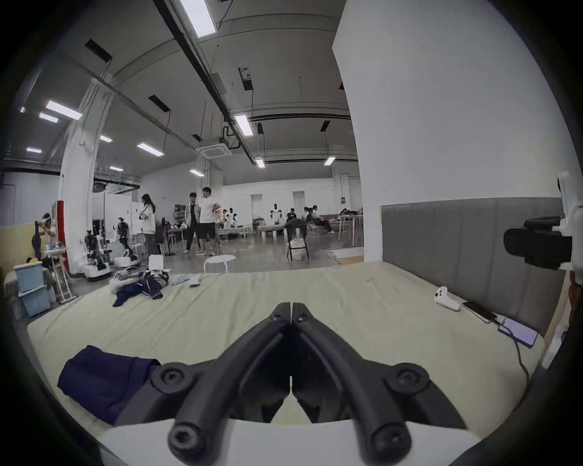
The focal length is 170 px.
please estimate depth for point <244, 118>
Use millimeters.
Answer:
3657 millimeters, roughly.
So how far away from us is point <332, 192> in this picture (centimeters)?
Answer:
The camera is 736.8 centimeters from point <332, 192>.
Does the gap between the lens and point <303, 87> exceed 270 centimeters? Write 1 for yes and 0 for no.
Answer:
1
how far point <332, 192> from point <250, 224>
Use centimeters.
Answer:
Approximately 384.5 centimeters.
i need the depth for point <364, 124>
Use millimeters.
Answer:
That's 1243 millimeters.
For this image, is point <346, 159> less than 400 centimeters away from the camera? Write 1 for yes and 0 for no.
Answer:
0
